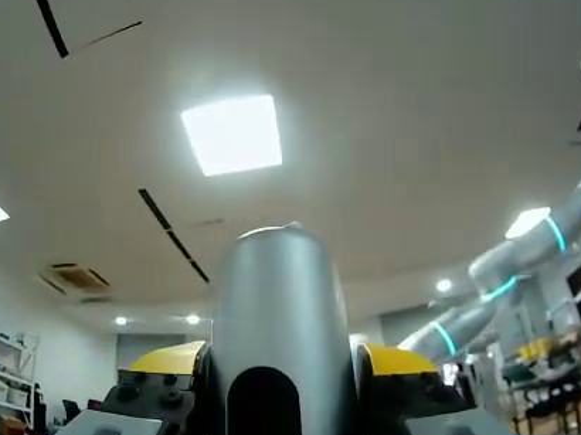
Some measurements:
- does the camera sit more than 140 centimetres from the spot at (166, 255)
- yes
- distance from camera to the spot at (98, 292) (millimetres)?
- 3672 millimetres
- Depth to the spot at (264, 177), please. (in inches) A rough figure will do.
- 92 inches
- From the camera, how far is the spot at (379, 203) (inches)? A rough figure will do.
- 108 inches
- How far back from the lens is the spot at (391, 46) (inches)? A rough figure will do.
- 60 inches
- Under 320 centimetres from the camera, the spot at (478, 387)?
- yes
